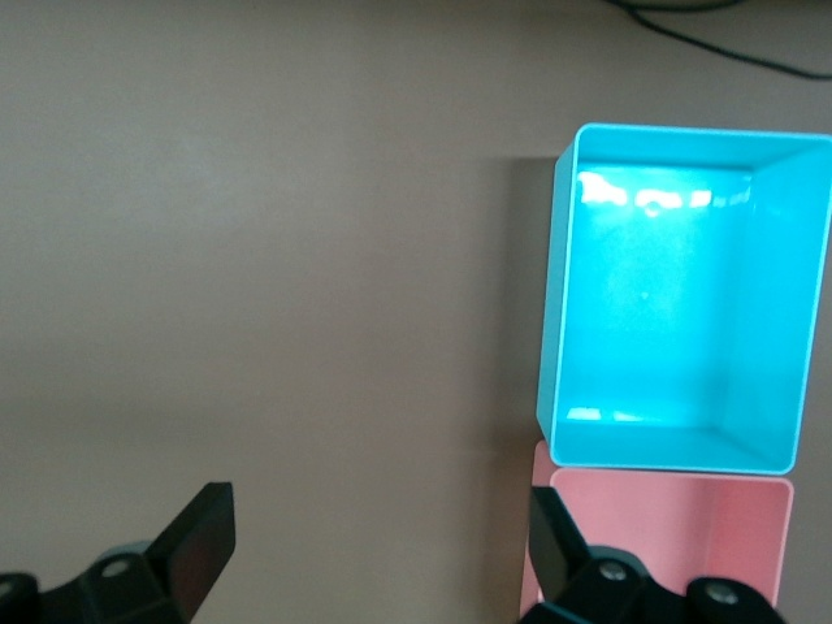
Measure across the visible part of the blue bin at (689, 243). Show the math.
Actual size ≈ 32.4 cm
Opposite edges: (671, 469), (697, 129)
Size in the image = √((697 - 671)² + (469 - 129)²) = 341 px
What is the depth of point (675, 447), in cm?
53.4
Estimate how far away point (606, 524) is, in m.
0.604
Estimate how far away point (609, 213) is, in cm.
56.0
